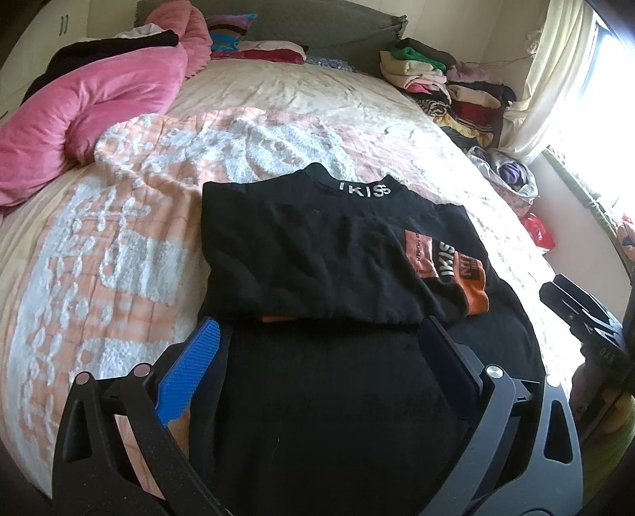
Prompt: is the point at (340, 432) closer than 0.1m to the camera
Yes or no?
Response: No

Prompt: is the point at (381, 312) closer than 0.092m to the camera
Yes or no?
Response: No

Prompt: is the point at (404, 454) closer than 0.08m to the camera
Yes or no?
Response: No

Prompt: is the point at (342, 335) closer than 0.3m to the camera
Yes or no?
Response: Yes

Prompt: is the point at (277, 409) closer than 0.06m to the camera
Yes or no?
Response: No

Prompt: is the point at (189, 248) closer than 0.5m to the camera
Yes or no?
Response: Yes

